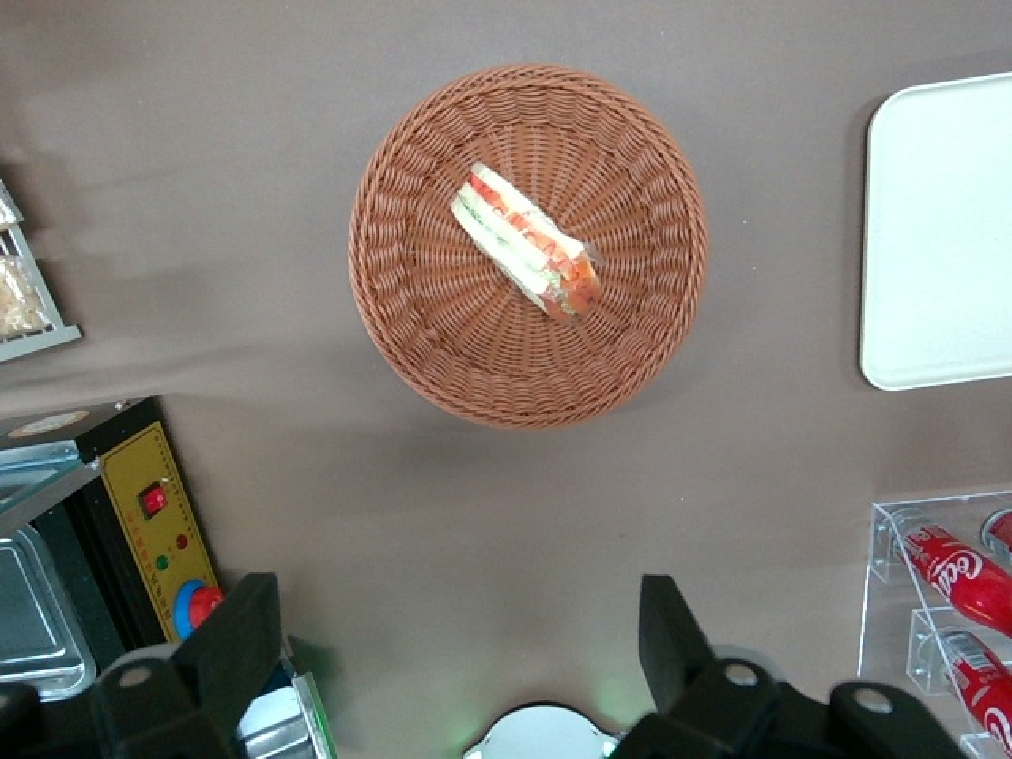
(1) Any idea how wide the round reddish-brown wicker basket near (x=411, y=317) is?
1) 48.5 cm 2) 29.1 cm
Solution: 2)
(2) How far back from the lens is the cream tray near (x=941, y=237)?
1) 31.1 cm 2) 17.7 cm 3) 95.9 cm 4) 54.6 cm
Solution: 4)
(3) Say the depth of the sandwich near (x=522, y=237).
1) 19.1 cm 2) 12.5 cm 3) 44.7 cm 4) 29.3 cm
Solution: 3)
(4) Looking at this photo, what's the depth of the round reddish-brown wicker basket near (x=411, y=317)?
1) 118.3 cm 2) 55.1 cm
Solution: 2)
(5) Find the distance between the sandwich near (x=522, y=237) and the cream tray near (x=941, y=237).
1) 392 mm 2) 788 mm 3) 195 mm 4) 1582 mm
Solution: 1)
